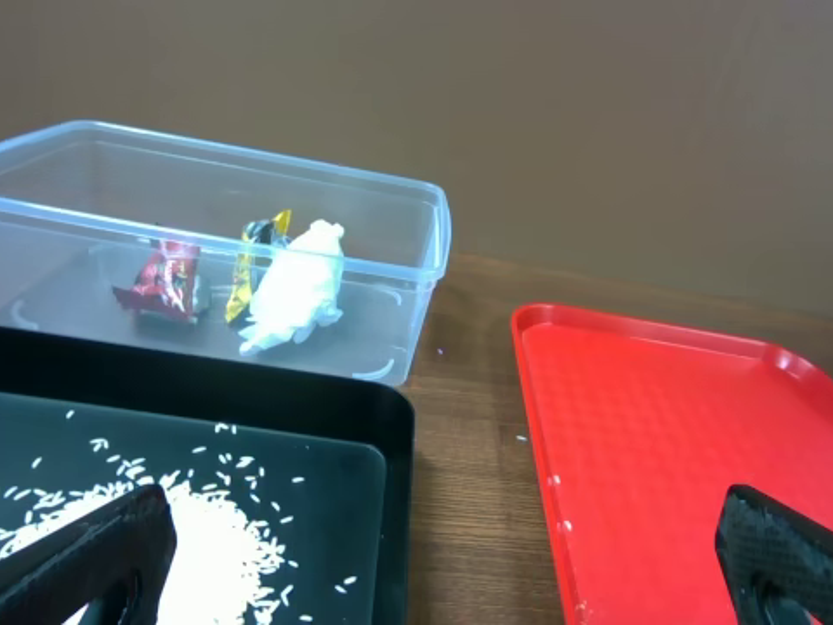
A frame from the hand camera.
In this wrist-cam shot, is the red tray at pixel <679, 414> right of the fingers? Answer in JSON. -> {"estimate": true}
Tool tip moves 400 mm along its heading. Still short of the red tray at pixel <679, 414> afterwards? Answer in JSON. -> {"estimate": false}
